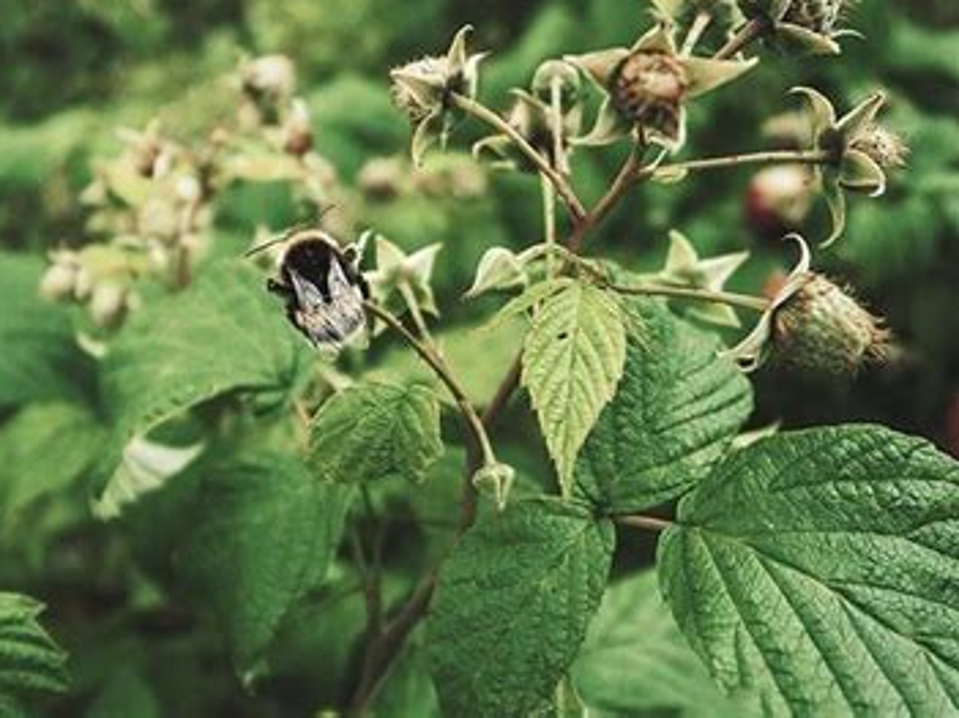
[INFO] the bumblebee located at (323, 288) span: 0.6 inches
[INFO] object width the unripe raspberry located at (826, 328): 0.6 inches
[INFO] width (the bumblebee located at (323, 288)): 0.4 inches
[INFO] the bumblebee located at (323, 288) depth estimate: 10.8 inches
